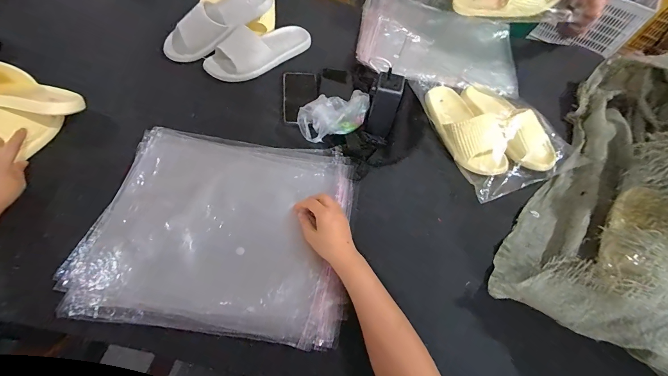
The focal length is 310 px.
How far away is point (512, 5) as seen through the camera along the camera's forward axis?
0.724 m

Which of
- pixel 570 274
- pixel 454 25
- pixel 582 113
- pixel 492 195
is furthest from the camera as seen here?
pixel 454 25

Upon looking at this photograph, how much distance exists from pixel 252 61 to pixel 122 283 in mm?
516

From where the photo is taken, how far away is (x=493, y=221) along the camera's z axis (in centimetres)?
55.9

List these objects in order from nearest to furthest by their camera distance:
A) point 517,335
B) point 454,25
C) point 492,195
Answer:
point 517,335 < point 492,195 < point 454,25

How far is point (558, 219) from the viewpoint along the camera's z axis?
1.909ft

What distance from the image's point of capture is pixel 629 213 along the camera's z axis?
20.33 inches

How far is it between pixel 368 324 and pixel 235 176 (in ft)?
1.097

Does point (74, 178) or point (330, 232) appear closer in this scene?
point (330, 232)

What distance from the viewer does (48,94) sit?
0.561 meters

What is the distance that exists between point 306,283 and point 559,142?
564 millimetres

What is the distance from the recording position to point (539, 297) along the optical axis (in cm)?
43.2

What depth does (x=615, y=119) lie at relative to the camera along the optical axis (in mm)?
703

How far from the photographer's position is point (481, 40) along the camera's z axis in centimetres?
81.8

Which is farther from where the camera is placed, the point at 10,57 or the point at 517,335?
the point at 10,57

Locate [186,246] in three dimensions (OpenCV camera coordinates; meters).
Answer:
(-0.235, 0.093, 0.488)

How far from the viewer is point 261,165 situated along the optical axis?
1.875 ft

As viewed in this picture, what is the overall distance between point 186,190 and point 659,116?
100.4cm

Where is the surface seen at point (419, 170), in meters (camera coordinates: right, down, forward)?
(0.168, -0.035, 0.601)

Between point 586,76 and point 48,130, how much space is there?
3.949 feet

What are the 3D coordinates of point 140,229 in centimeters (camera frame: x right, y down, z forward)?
(-31.4, 6.7, 49.6)

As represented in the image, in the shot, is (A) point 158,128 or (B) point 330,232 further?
(A) point 158,128

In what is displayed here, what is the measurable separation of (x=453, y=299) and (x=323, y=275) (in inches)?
8.47
